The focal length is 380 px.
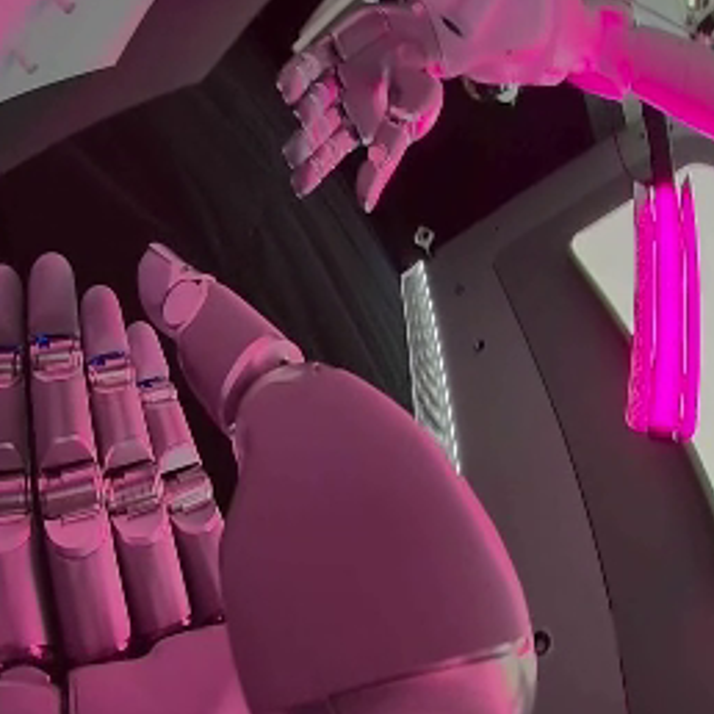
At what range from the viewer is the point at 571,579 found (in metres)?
1.198

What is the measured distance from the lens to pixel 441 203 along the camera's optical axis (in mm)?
2956

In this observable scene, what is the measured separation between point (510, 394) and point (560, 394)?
25.1 centimetres

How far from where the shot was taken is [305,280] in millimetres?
1383

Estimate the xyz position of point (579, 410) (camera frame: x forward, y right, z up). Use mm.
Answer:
(1587, 1030, -170)

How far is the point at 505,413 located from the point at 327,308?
0.966 meters

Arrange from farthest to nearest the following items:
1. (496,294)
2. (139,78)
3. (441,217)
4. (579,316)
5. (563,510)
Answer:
(441,217) > (496,294) > (579,316) > (563,510) > (139,78)

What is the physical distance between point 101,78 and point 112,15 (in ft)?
0.327

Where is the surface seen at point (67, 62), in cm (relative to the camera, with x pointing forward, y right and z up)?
(20.4, -21.4, 20.2)

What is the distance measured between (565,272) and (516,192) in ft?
3.325

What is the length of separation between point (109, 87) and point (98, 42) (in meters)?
0.114

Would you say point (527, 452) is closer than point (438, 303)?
Yes

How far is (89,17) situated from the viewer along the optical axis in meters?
0.191

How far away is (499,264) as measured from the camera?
8.284 feet

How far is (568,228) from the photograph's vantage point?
236.4 cm

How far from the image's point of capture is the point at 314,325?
4.312 ft

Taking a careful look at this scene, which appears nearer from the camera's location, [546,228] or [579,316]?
[579,316]

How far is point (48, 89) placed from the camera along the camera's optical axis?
8.53 inches

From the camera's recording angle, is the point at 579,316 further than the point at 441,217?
No

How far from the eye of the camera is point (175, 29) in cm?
35.7

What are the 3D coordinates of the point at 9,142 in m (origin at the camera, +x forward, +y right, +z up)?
(0.207, -0.283, 0.163)

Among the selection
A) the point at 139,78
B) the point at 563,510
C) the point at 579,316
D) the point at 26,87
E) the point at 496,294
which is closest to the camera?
the point at 26,87

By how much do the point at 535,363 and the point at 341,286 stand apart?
3.427 ft
